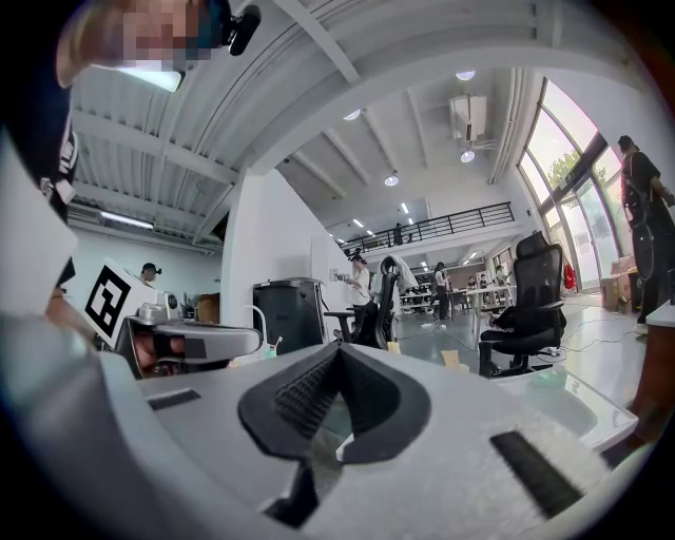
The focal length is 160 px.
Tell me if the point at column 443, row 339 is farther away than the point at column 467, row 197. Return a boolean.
false

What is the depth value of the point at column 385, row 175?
6.11 meters

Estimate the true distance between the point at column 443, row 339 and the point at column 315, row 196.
6.97 meters

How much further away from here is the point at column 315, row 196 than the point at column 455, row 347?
5.10 meters

